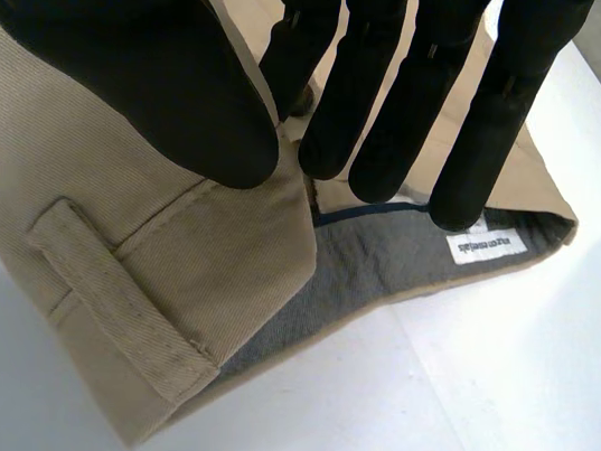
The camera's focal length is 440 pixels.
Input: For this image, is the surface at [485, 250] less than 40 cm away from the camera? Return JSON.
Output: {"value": true}
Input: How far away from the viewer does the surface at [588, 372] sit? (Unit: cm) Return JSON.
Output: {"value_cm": 26.3}
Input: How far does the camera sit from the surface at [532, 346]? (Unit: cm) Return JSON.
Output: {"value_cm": 24.5}
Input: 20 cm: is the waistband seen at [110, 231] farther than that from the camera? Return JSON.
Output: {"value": false}
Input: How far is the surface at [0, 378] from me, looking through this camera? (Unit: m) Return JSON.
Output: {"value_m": 0.126}
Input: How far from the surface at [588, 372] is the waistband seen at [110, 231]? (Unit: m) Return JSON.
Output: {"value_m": 0.283}
